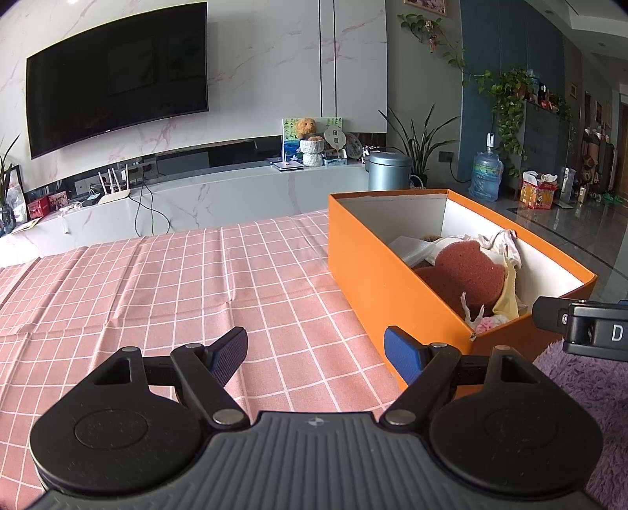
Can you tell how far the surface at (x=376, y=367) is from the camera? Answer in metres. Answer in JSON. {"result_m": 0.27}
How far does the surface at (x=255, y=134) lie from the point of view of this shot? Answer in metres. Answer in JSON. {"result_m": 1.60}
Which is at less depth: the worktop located at (x=157, y=283) or the surface at (x=203, y=241)? Answer in JSON. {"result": "worktop located at (x=157, y=283)"}
Distance of the surface at (x=274, y=71) from the lens? Answer in metres. Answer in JSON. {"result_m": 1.45}
What distance is the surface at (x=365, y=112) from the camera at? Answer in metres. Answer in JSON. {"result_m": 1.74}
